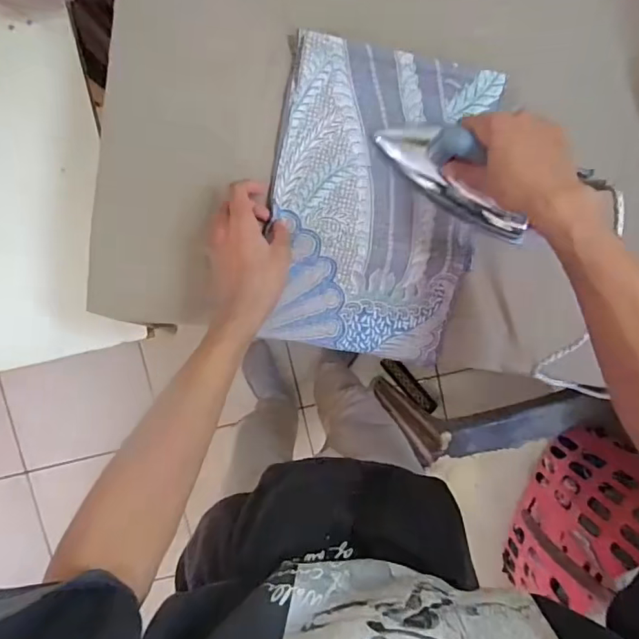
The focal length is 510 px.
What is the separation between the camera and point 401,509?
0.569 metres

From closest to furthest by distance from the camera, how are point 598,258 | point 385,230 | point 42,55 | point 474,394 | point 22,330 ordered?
1. point 598,258
2. point 385,230
3. point 42,55
4. point 22,330
5. point 474,394

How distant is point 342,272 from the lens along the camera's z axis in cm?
59.3

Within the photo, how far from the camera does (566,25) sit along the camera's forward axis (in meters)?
0.572

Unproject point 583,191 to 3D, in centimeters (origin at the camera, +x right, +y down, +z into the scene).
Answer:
(22.7, -11.0, 44.1)

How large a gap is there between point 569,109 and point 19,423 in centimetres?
155.3

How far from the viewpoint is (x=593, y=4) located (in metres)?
0.554

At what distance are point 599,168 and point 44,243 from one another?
0.758 meters

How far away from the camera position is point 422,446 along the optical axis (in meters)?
1.071

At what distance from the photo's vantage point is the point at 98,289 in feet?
1.923

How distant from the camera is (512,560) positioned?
0.970m

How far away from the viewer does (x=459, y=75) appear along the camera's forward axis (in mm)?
564

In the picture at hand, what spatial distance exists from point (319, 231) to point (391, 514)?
32.3cm

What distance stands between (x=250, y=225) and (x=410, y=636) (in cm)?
37.1

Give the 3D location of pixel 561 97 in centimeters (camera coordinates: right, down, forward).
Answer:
(28.5, -26.1, 60.1)

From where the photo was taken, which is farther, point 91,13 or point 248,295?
point 91,13

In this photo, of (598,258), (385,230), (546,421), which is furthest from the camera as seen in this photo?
(546,421)

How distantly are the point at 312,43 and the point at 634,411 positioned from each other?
472 mm

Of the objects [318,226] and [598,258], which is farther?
[318,226]

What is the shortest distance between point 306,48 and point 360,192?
0.536ft

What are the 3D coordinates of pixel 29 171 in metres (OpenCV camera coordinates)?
(-0.418, -0.213, 0.736)

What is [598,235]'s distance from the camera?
411 millimetres

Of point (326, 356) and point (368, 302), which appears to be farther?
point (326, 356)
